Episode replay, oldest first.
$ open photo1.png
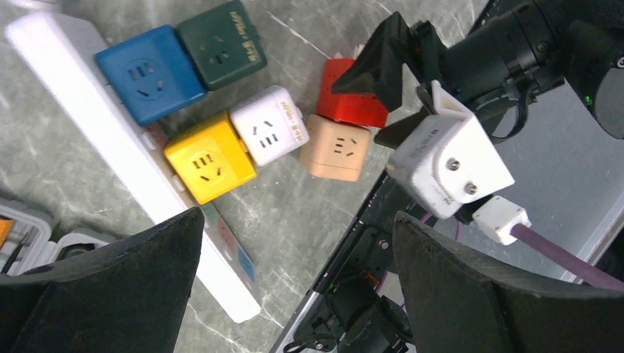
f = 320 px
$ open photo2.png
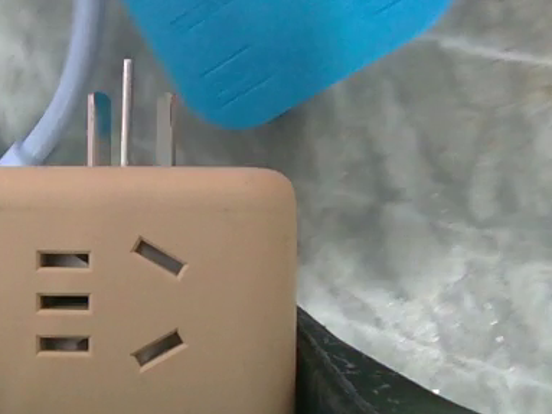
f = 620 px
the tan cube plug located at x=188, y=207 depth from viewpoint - 3.7 inches.
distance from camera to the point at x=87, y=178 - 3.6 inches.
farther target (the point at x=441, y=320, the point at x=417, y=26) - The point at x=441, y=320.
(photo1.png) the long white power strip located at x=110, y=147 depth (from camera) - 9.2 inches.
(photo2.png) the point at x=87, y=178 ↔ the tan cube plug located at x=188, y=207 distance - 0.6 inches.
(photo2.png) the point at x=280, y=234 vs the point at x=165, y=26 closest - The point at x=280, y=234.
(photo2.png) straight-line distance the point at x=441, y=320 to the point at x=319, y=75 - 2.9 inches.
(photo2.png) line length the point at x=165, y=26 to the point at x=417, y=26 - 2.1 inches.
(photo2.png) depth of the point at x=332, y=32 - 5.3 inches.
